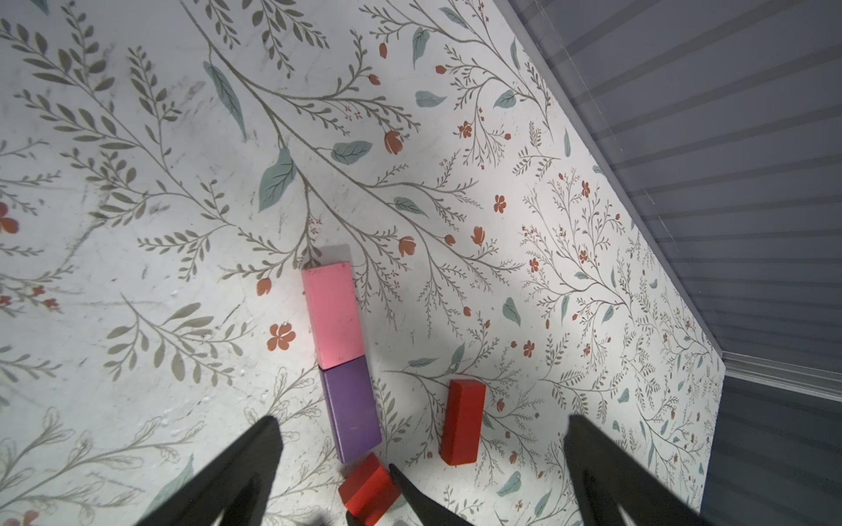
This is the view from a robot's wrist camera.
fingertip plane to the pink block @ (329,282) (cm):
10
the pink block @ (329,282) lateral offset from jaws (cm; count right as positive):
-6
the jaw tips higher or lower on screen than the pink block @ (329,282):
lower
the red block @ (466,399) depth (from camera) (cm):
24
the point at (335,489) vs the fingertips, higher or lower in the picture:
lower
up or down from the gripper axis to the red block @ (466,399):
down
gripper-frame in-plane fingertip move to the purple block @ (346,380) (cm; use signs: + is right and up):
(-5, -6)
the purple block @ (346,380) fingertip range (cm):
11
